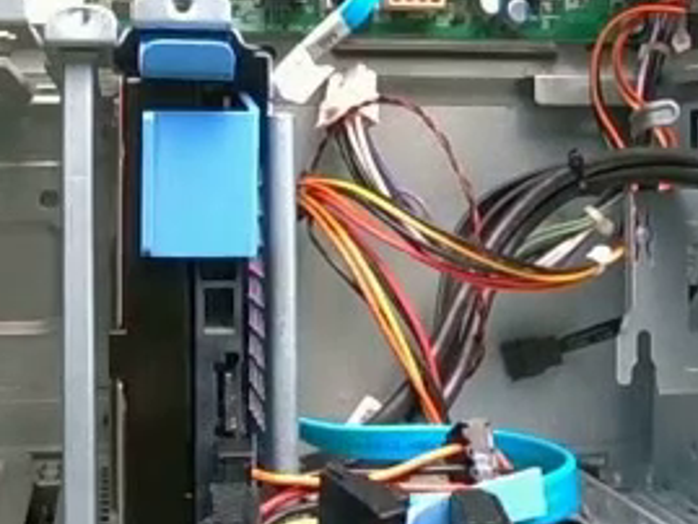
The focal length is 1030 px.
Query: I'd like to know which is nearer the camera: pixel (369,278) or pixel (569,343). Tell me briefly.
Result: pixel (369,278)
Query: What's the z-distance of pixel (291,14) from the camera? Tell me briefly.
Result: Roughly 32 cm from the viewpoint.
Query: Which is at less depth: pixel (182,348) or pixel (465,338)? Answer in a sentence.
Result: Pixel (182,348) is closest.
Query: what is distance of pixel (146,154) to the camera
Tell me briefly.
Result: About 18 cm from the camera.
Query: how far away is pixel (478,60) from the camera in this shot
Answer in a sentence.
Result: I'd estimate 34 cm.
